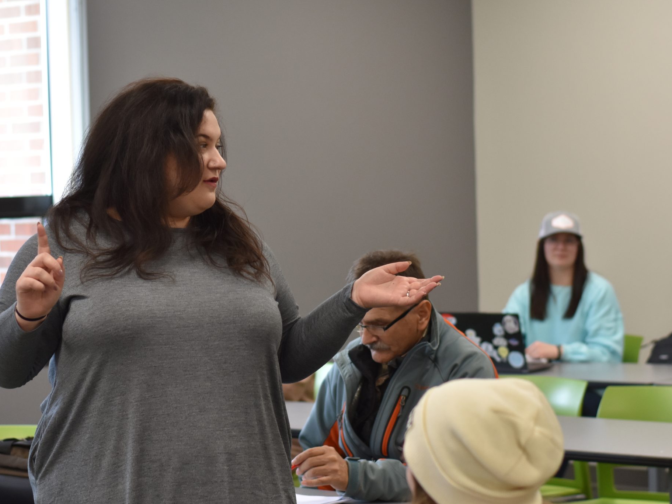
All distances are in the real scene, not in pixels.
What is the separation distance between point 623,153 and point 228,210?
483 cm

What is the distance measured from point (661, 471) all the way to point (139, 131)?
3.26 m

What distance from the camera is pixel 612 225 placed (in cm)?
641

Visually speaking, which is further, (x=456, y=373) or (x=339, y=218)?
(x=339, y=218)

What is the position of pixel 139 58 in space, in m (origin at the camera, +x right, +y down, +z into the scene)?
(-1.03, -1.02, 5.35)

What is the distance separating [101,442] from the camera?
1.75 m

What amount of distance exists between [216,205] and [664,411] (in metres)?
2.55

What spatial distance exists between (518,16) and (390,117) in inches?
45.5

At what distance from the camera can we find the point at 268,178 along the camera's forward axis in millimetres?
5856

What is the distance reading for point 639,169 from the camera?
6295 millimetres

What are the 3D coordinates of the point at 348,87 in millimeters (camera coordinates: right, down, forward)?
(79, -1005, 6204)

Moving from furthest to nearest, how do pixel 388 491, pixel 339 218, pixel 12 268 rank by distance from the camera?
pixel 339 218 > pixel 388 491 > pixel 12 268

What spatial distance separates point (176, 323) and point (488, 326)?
3.23 m

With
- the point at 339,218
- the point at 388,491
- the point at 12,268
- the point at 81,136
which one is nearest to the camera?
the point at 12,268

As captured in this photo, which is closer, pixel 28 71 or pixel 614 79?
pixel 28 71

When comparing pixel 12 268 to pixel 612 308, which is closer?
pixel 12 268

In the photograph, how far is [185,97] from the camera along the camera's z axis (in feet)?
6.30

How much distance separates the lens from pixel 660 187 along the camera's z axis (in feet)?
20.4

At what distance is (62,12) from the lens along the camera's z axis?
16.8ft

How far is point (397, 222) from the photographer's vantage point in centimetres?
643

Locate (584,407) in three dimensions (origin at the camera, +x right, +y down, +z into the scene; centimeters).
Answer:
(121, 75, 491)

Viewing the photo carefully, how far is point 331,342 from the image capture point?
6.48 feet

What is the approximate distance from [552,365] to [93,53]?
9.23 feet
